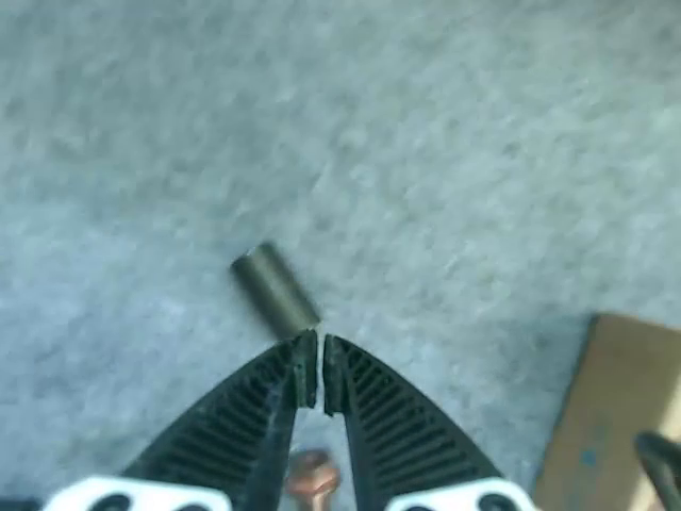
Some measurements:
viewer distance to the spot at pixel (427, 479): 8.1 cm
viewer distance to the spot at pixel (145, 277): 17.8 cm
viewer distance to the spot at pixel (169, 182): 17.8 cm
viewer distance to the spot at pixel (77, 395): 17.8 cm
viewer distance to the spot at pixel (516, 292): 18.0 cm
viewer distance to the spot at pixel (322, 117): 17.9 cm
